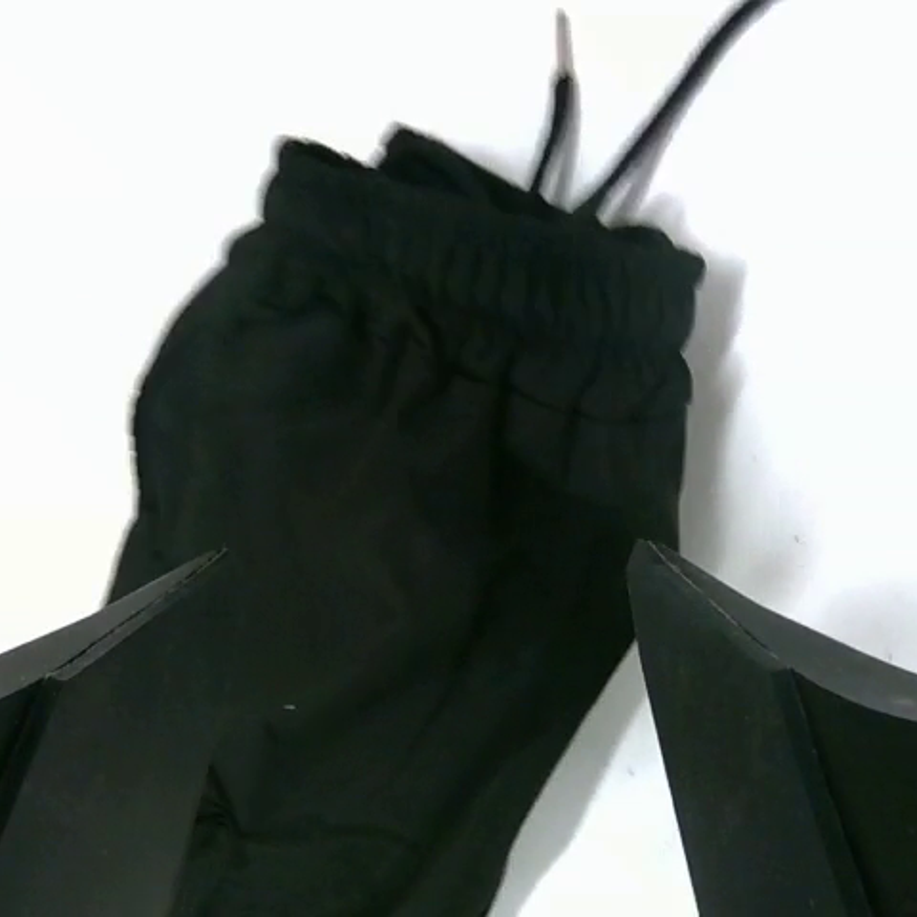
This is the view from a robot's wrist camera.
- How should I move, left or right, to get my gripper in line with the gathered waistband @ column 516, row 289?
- right
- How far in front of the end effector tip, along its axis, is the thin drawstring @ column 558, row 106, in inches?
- approx. 5.8 inches
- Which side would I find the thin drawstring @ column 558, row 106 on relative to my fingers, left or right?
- right
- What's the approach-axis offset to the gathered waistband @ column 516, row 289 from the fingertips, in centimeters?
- approx. 9.1 centimeters
